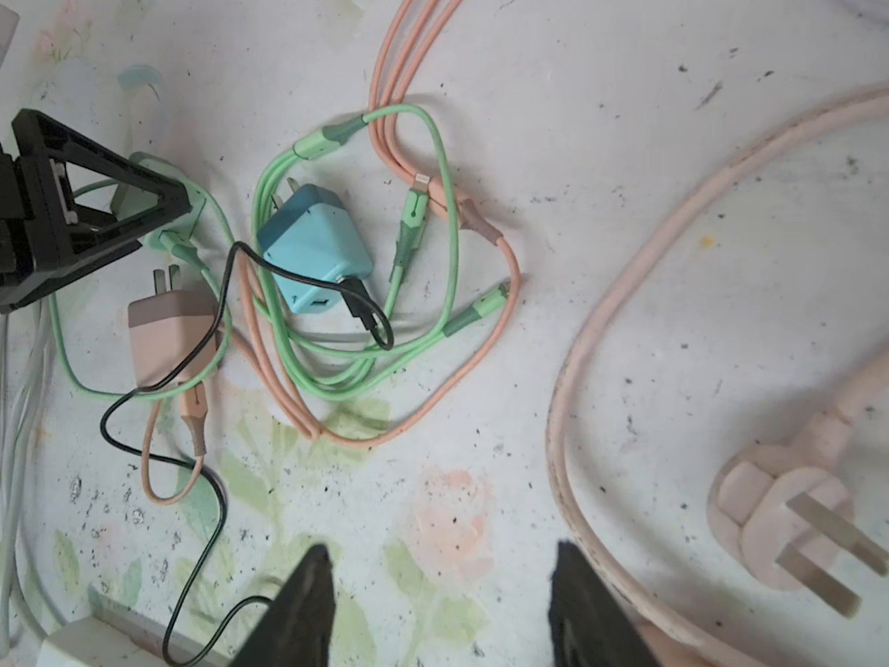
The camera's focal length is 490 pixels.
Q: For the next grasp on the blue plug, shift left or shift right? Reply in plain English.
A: Aligning the TCP with the blue plug requires a shift to the left.
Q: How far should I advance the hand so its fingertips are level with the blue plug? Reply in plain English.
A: The remaining forward travel before the fingers are even with the blue plug is 150 mm.
